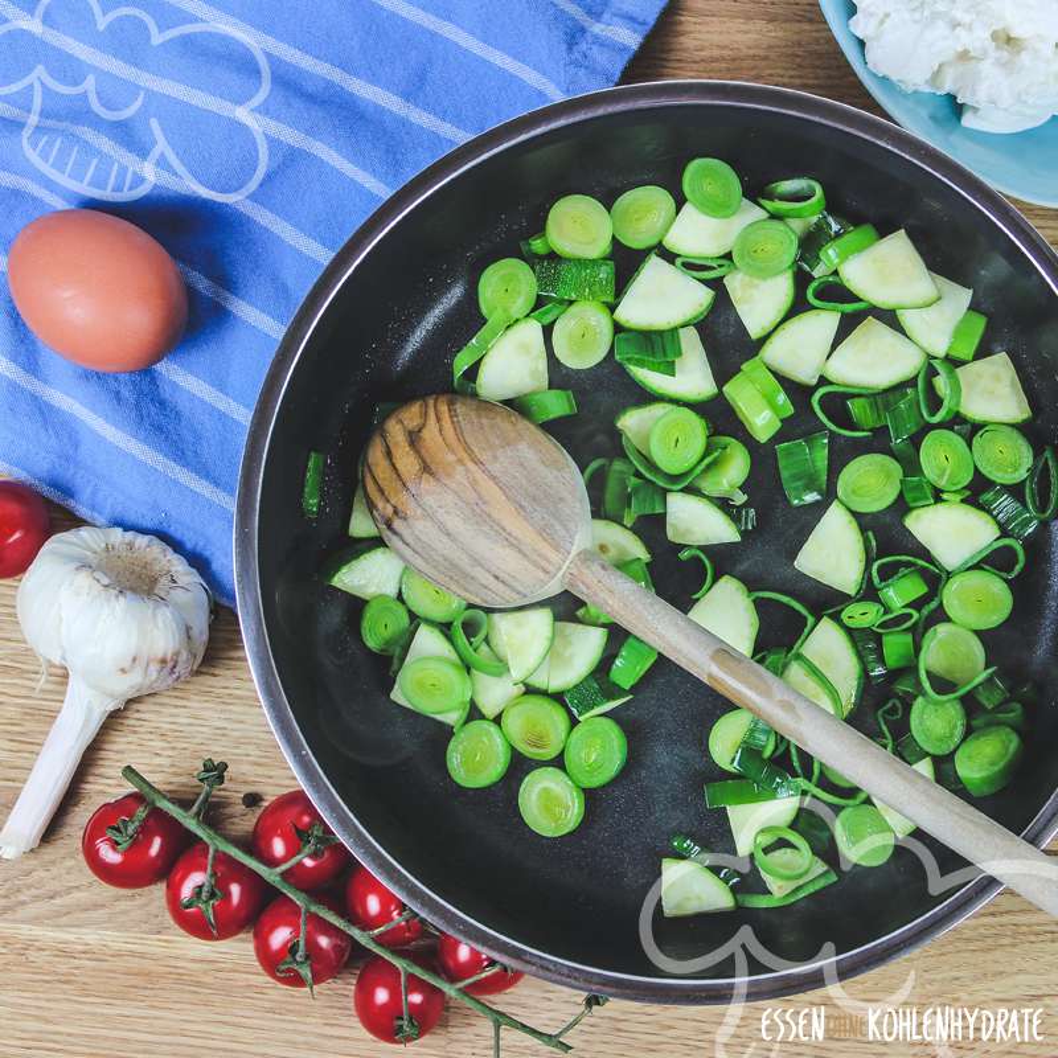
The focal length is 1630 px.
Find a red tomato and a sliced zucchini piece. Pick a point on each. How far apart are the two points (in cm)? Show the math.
Red tomato: pixel (134, 849), depth ≈ 48.9 cm
Sliced zucchini piece: pixel (429, 648), depth ≈ 49.9 cm
Gap in the image plane ≈ 10.6 cm
Depth gap = 49.9 - 48.9 = 1.0 cm
Total distance = √(gap in the image plane² + depth gap²) = √(10.6² + 1.0²) = 10.6 cm
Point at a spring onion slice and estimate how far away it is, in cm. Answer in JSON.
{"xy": [787, 895], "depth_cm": 49.6}
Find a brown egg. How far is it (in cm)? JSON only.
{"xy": [97, 290], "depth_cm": 47.1}
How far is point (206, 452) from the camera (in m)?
0.503
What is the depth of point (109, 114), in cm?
50.3
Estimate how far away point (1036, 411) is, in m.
0.495
